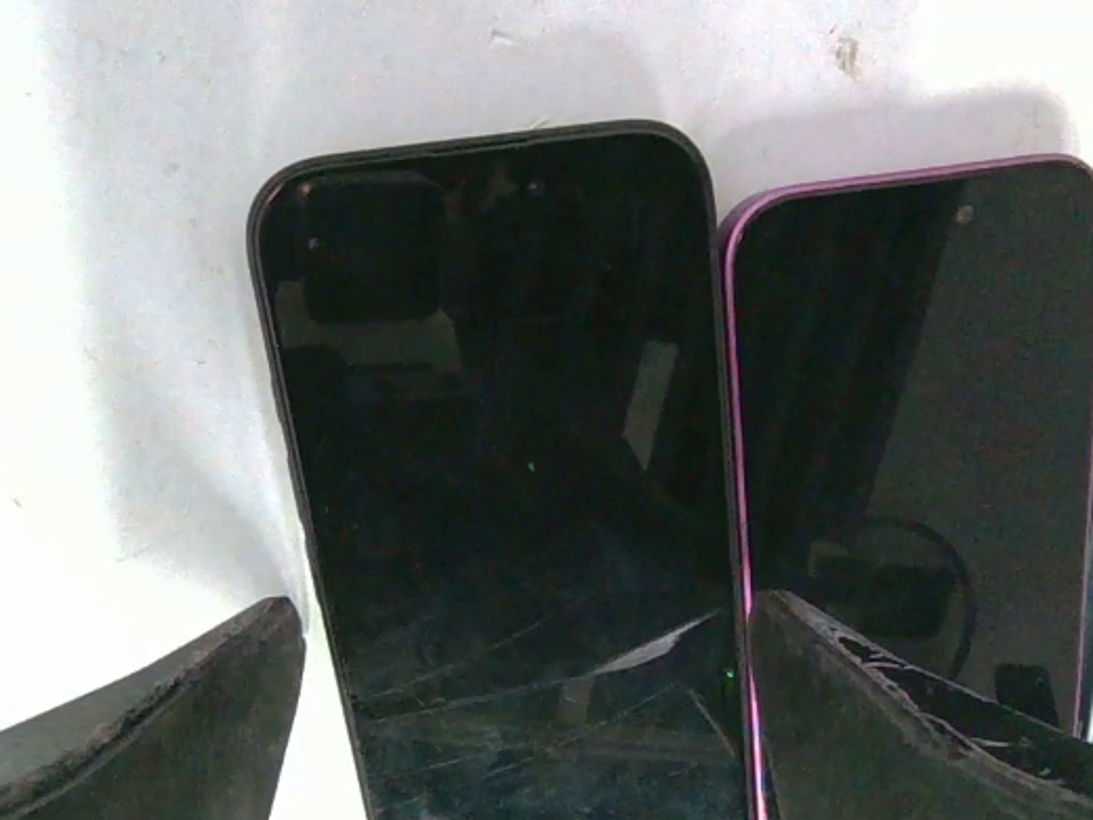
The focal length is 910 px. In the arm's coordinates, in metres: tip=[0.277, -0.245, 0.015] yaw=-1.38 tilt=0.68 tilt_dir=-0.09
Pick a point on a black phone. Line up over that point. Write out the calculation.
Black phone: pixel (509, 526)
Going straight down, the gripper lands at: (504, 605)
Offset right in the picture ≈ 0.001 m
Offset up in the picture ≈ 0.014 m
Picture right, in the arm's axes = (cos(yaw), sin(yaw)) = (cos(-1.38), sin(-1.38)) = (0.190, -0.982)
Picture up, in the arm's axes = (-sin(yaw), cos(yaw)) = (0.982, 0.190)
Move = offset right × picture right + offset up × picture up = 0.001 × (0.190, -0.982) + 0.014 × (0.982, 0.190) = (0.014, 0.002) m
Goal = tip + move = (0.277, -0.245) + (0.014, 0.002) = (0.291, -0.243) m
Length of the move = √(0.014² + 0.002²) = 0.014 m
Lined up already (within 0.02 m)? 0.014 < 0.02, so yes
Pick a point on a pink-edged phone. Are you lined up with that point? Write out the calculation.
Pink-edged phone: pixel (909, 421)
Going straight down, the gripper lands at: (504, 605)
Offset right in the picture ≈ 0.072 m
Offset up in the picture ≈ 0.030 m
Picture right, in the arm's axes = (cos(yaw), sin(yaw)) = (cos(-1.38), sin(-1.38)) = (0.190, -0.982)
Picture up, in the arm's axes = (-sin(yaw), cos(yaw)) = (0.982, 0.190)
Move = offset right × picture right + offset up × picture up = 0.072 × (0.190, -0.982) + 0.030 × (0.982, 0.190) = (0.043, -0.065) m
Goal = tip + move = (0.277, -0.245) + (0.043, -0.065) = (0.320, -0.310) m
Length of the move = √(0.043² + (-0.065)²) = 0.078 m
Lined up (within 0.02 m)? 0.078 ≥ 0.02, so no
